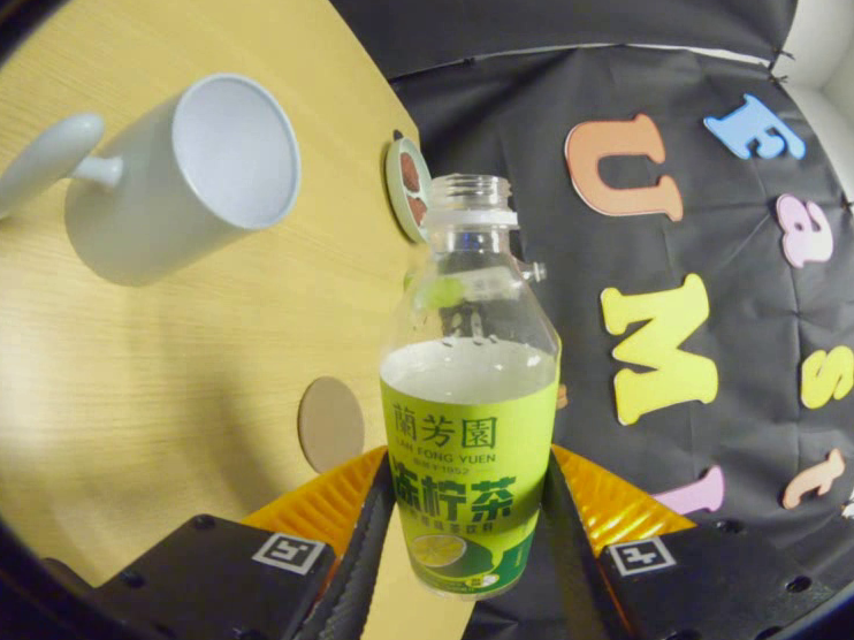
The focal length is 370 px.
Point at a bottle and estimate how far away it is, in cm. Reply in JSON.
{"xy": [470, 353], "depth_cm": 11.0}
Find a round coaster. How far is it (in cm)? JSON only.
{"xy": [332, 420], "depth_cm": 34.1}
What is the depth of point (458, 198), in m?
0.118
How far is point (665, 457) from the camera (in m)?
0.739
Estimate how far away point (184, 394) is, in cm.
17.9
